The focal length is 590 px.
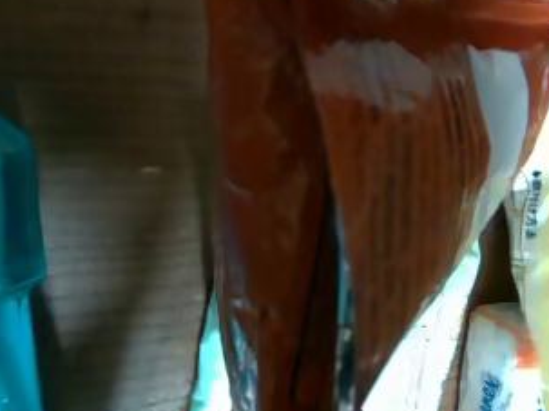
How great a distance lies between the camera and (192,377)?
0.16 meters

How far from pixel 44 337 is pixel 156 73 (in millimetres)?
67

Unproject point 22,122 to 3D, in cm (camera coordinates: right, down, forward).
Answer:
(-5.4, -1.8, 12.7)

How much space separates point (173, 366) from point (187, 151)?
5.7cm

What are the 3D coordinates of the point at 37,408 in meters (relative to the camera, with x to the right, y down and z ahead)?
(-0.046, 0.040, 0.115)

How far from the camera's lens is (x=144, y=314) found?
0.487 feet

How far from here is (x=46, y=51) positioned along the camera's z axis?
0.12 meters

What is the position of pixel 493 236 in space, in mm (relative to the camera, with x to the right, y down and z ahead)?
(72, 10, 192)

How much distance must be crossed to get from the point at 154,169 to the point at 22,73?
35 millimetres

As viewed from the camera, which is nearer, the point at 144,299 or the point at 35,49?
the point at 35,49

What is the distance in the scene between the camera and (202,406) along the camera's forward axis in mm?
161

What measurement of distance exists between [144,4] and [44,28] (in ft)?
0.07

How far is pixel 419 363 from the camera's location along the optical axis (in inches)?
6.31

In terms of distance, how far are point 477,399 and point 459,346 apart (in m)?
0.02

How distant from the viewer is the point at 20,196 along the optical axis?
0.10 meters

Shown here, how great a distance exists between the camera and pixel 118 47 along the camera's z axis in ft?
0.43

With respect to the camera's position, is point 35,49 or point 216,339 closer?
point 35,49

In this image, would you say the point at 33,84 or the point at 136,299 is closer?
the point at 33,84

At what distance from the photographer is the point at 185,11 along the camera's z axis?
0.14 metres

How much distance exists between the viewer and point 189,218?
14.7 cm

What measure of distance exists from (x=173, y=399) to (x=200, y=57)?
9.0 centimetres
